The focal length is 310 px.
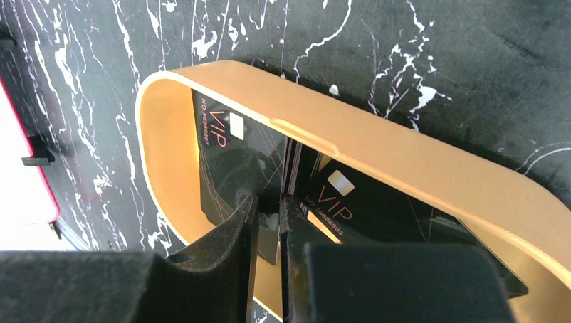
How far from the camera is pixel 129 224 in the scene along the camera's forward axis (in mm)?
359

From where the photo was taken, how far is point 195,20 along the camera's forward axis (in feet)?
0.53

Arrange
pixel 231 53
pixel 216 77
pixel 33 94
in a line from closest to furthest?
pixel 216 77
pixel 231 53
pixel 33 94

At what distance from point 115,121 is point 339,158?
0.25 m

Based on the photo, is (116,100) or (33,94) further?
(33,94)

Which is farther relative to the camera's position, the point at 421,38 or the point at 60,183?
the point at 60,183

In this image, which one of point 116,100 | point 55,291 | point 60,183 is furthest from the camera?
point 60,183

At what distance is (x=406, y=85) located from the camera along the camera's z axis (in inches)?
4.42

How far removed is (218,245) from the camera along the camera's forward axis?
0.08 metres

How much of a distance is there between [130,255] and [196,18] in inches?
6.18

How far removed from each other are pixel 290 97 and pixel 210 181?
0.263 ft

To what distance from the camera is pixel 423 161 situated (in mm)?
94

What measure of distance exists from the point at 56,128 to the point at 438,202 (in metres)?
0.45

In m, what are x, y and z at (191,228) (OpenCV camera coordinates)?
(-0.057, 0.040, 0.185)

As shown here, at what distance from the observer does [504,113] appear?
0.10 metres

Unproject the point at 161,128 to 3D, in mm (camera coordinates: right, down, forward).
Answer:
(-64, -17, 159)

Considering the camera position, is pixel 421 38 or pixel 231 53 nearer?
pixel 421 38

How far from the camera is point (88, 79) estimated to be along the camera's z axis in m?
0.27

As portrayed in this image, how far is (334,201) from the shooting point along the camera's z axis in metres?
0.14

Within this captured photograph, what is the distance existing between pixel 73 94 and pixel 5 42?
0.401ft

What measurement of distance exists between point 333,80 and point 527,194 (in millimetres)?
78

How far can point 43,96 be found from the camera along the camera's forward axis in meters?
0.36

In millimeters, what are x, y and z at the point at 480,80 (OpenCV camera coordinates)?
(62, -26, 98)
